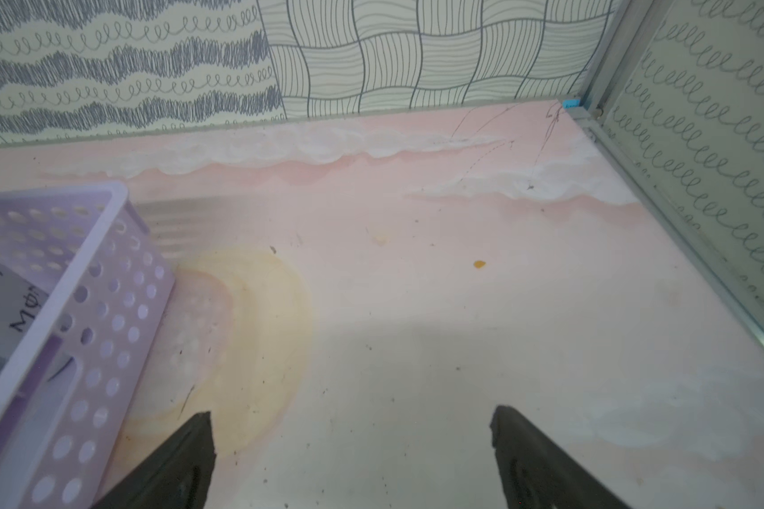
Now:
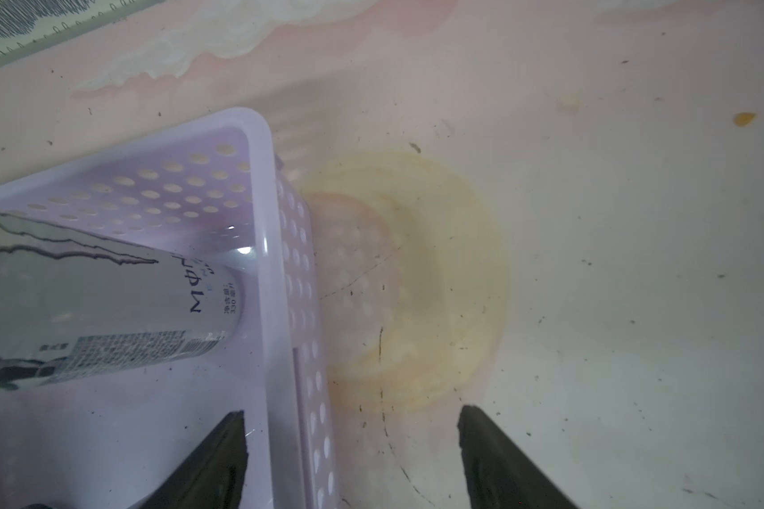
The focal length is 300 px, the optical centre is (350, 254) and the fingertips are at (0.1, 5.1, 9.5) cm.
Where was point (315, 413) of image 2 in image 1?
[72, 442]
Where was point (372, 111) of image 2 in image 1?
[252, 222]
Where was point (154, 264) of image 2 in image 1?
out of view
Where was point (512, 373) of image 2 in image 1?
[289, 439]
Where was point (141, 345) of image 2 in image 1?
out of view
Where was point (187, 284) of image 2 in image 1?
[22, 303]
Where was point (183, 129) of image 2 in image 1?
[73, 187]
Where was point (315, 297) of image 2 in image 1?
[143, 346]
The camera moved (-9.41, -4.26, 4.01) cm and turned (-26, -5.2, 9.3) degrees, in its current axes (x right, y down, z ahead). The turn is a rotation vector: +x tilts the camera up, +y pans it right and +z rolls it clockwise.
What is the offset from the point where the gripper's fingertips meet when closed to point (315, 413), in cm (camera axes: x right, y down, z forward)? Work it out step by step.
In image 1: (72, 442)
Lens distortion: small
Without the rotation = (72, 442) rotated by (26, 5.2, -9.3) degrees = (174, 310)
Disparity in x = 174 - 315 = -141 px
Pixels from centre = 174 - 350 = -176 px
Depth = (focal length * move right - pixels from centre * move ahead) / disparity = (300 * (-9.41) - (-176) * 4.01) / (-141) = (-2823 - (-705.76)) / (-141) = -2117.24 / (-141) = 15.0 cm
Right of the camera: about -1.8 cm
Down from the camera: about 7.4 cm
From the fingertips = (right, down, depth) - fingertips = (-1.8, 7.4, 15.0) - (0.1, 5.1, 9.5) = (-1.9, 2.3, 5.5) cm
Is that point where the fingertips would close? no
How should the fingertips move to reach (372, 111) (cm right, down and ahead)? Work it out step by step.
In image 1: (252, 222)
Lens distortion: small
Without the rotation = (252, 222) rotated by (26, 5.2, -9.3) degrees = (253, 88)
Disparity in x = 253 - 372 = -119 px
Pixels from centre = 253 - 350 = -97 px
Depth = (focal length * move right - pixels from centre * move ahead) / disparity = (300 * (-9.41) - (-97) * 4.01) / (-119) = (-2823 - (-388.97)) / (-119) = -2434.03 / (-119) = 20.5 cm
Right of the camera: about 1.5 cm
Down from the camera: about -9.1 cm
From the fingertips = (right, down, depth) - fingertips = (1.5, -9.1, 20.5) - (0.1, 5.1, 9.5) = (1.4, -14.2, 11.0) cm
Is that point where the fingertips would close? no
